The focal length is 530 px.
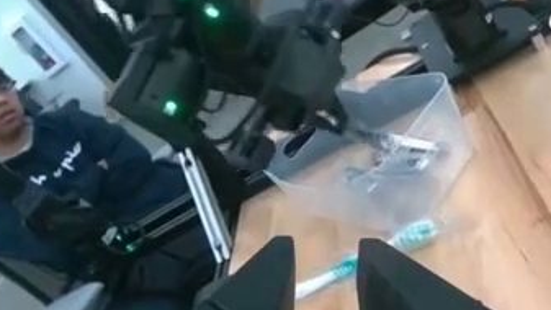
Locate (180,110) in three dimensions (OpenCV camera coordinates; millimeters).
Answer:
(-74, -35, 416)

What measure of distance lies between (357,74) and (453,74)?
0.23 meters

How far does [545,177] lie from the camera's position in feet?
1.40

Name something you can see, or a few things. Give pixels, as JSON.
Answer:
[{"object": "person", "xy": [12, 139]}]

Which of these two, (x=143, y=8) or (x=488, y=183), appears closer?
(x=143, y=8)

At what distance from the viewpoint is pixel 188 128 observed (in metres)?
0.43

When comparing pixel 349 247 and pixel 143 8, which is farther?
pixel 349 247

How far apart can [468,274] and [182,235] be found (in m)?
0.47

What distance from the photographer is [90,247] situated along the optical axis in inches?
31.32

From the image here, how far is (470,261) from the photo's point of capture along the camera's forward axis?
0.41m

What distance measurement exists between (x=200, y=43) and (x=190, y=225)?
0.39 m

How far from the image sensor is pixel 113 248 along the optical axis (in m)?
0.80

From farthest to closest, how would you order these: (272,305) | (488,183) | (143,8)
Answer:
1. (488,183)
2. (143,8)
3. (272,305)

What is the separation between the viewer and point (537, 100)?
0.50 m

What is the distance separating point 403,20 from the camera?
86.5 centimetres

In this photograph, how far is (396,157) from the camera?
0.46m

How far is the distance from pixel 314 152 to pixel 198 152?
15.6cm

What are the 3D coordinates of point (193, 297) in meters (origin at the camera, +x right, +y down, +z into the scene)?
(-0.105, 0.185, 0.682)
